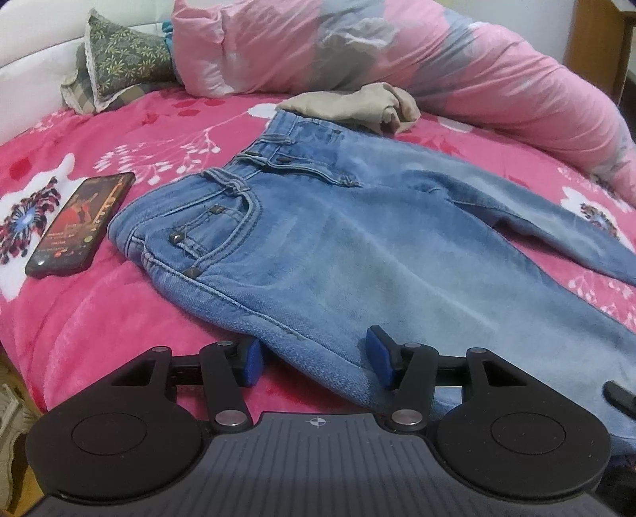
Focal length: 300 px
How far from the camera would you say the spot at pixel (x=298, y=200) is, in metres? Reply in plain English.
The spot at pixel (x=298, y=200) appears at a camera distance of 0.232m.

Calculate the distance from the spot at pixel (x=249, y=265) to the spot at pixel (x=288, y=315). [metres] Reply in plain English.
A straight line from the spot at pixel (x=249, y=265) to the spot at pixel (x=288, y=315) would be 0.043m long.

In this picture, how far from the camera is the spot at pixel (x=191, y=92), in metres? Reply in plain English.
Measured from the camera, the spot at pixel (x=191, y=92) is 0.524m away.

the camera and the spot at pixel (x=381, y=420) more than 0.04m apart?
yes

